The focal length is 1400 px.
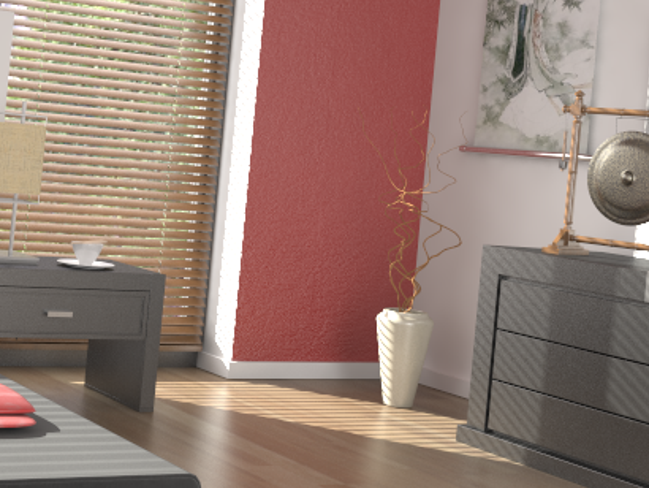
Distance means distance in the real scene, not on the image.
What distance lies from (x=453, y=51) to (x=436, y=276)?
860 millimetres

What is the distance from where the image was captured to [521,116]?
508 cm

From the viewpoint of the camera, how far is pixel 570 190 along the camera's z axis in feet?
14.3

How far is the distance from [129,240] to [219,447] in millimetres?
1300

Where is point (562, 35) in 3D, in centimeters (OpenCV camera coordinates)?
(82, -72, 492)

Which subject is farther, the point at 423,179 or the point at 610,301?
the point at 423,179

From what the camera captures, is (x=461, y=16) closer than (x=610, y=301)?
No

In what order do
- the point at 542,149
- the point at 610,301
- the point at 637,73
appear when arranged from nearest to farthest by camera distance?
the point at 610,301
the point at 637,73
the point at 542,149

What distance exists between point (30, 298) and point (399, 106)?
1.91 metres

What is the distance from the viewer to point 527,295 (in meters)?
4.24

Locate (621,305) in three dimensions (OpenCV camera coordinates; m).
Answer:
(0.79, 0.16, 3.95)

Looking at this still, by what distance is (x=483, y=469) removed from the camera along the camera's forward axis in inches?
160

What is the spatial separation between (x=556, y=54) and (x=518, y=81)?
8.0 inches

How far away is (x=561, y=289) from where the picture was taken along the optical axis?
164 inches

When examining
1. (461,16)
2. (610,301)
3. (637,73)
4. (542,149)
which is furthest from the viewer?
(461,16)

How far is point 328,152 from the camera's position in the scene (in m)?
5.27

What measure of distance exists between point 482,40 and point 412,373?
1.29m

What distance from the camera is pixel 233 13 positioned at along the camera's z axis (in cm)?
521

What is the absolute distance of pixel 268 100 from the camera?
5.09 meters

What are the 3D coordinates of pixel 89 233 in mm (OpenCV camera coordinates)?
(-829, -34, 4923)

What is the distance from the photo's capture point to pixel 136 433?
4.01 m

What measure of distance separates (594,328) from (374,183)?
5.09ft

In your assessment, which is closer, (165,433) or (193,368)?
(165,433)
